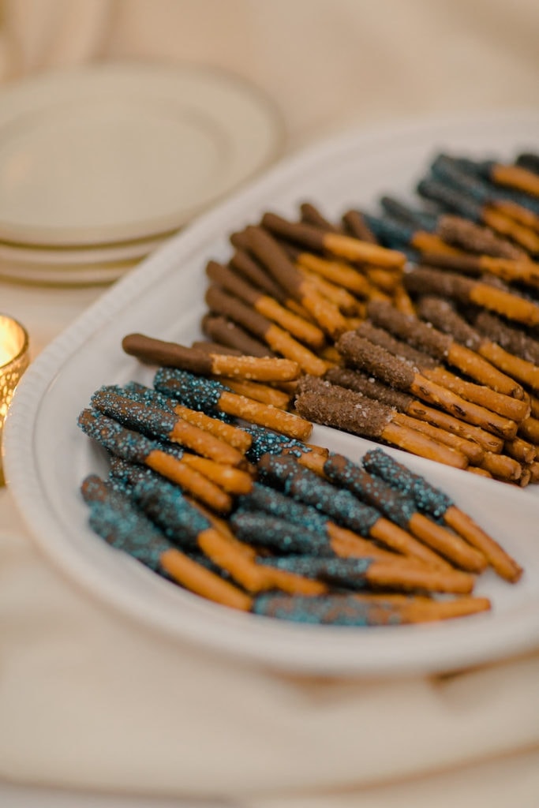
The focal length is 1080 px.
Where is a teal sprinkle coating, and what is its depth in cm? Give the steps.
Location: (325, 610)
Edge pixels: (254, 604), (399, 616)
Apparent span = sqrt((399 - 254)^2 + (616 - 604)^2) = 145 px
Physical span ≈ 7.0 cm
Distance = focal length * physical span / apparent span = 1080 * 7.0 / 145 = 52.1 cm
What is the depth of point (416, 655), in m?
0.49
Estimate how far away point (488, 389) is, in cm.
62.5
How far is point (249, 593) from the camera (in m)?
0.54
